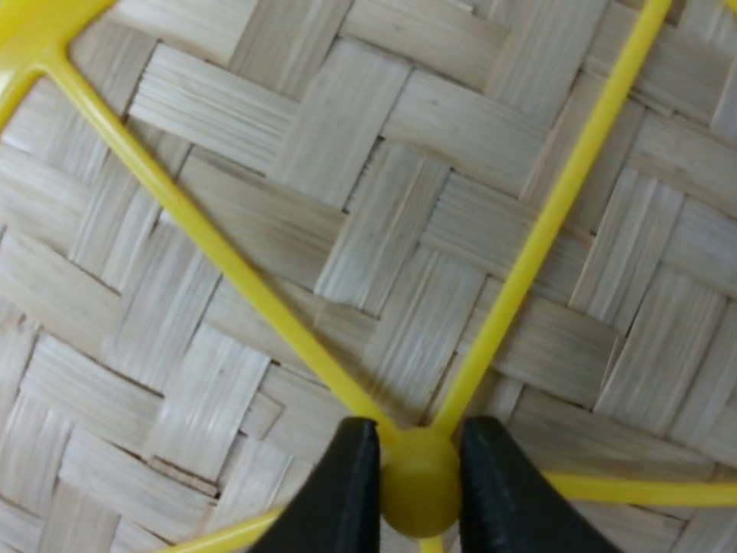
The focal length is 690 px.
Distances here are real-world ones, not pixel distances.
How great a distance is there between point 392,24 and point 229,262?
5.6cm

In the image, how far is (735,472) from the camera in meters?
0.13

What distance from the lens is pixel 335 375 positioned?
13.3 cm

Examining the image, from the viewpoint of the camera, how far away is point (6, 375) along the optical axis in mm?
143

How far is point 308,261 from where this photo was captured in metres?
0.14

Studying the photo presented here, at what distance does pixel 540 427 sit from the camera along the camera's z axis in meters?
0.13

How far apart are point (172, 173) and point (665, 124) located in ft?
0.32

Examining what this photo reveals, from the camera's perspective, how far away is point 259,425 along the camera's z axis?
0.442ft

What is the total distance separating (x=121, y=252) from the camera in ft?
0.46

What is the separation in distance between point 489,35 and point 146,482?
11.0 centimetres

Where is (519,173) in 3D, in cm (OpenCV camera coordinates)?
(2.9, -2.0, 13.4)

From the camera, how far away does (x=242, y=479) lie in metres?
0.14

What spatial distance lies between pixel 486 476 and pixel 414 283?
48 millimetres

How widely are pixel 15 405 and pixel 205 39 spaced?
0.08 metres

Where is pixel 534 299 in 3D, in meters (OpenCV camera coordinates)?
(0.032, 0.005, 0.133)

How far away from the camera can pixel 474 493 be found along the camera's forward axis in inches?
3.80

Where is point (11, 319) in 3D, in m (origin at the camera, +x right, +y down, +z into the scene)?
(-0.072, 0.009, 0.143)

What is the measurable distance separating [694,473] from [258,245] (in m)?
0.10
